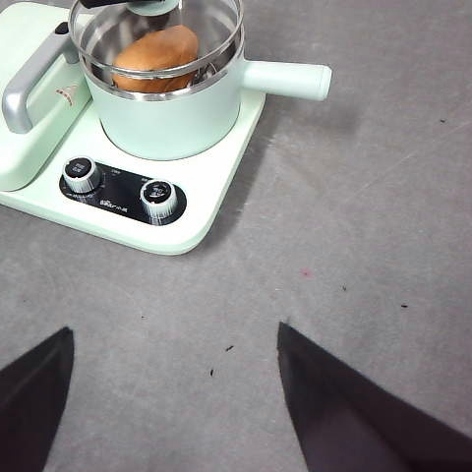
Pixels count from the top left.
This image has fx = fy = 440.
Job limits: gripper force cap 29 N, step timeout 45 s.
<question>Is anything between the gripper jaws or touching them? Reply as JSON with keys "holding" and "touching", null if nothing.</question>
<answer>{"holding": null, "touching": null}</answer>
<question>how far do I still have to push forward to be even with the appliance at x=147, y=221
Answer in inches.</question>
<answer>11.3</answer>
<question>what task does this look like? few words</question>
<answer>Cooking-type task with a small pot</answer>
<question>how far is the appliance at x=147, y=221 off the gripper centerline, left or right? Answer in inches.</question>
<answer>1.0 left</answer>
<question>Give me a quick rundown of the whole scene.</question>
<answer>A pale green countertop cooker with two control knobs sits at the upper left on a grey, slightly marked surface. A matching pot with a side handle is on it, with a rounded orange-brown item visible at the pot. Two dark gripper fingers come in from the bottom edge, with open surface between them and the cooker.</answer>
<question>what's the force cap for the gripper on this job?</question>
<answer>The gripper force cap is 29 N.</answer>
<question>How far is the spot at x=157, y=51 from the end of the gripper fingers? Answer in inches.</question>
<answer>13.9</answer>
